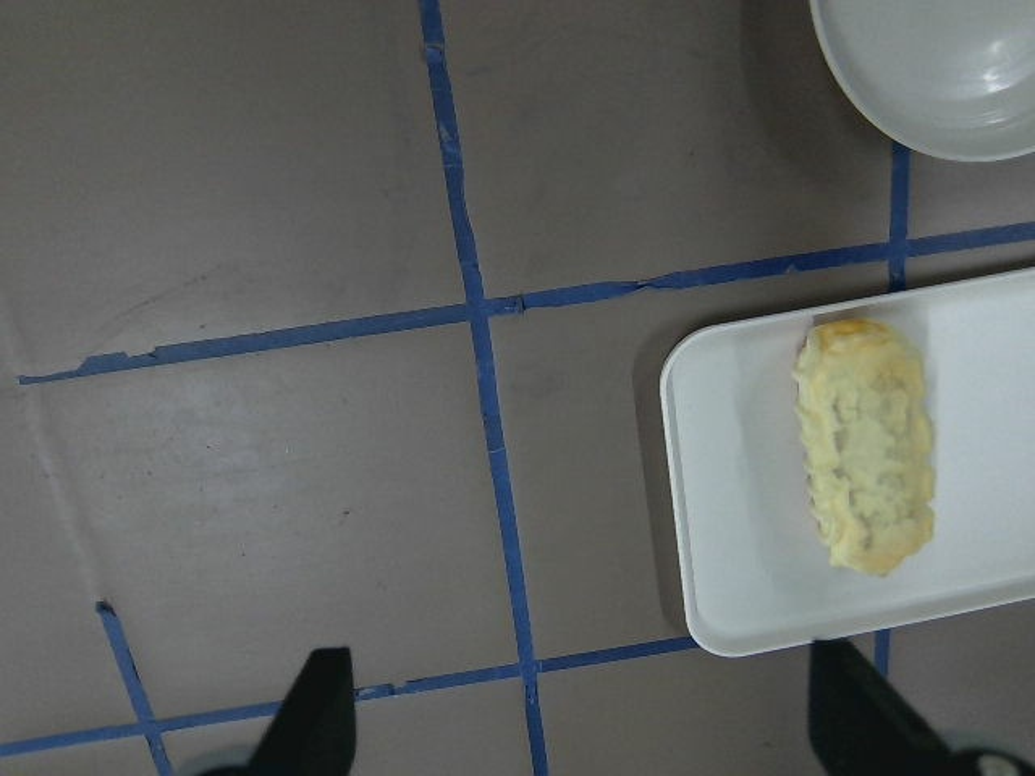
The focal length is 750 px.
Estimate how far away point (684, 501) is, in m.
0.455
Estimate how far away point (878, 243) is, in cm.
41.7
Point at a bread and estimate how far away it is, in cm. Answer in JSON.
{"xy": [861, 371], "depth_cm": 39.6}
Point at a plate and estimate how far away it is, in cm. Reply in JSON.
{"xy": [764, 589], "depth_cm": 48.0}
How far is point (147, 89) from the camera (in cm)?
36.3
